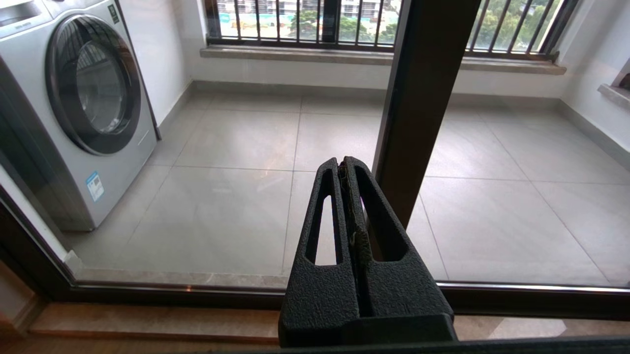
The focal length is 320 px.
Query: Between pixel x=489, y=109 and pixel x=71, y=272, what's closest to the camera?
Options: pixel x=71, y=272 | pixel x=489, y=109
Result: pixel x=71, y=272
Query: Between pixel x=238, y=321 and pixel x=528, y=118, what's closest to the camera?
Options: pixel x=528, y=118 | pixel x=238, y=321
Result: pixel x=238, y=321
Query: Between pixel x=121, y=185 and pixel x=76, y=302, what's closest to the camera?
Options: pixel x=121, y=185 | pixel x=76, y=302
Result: pixel x=76, y=302
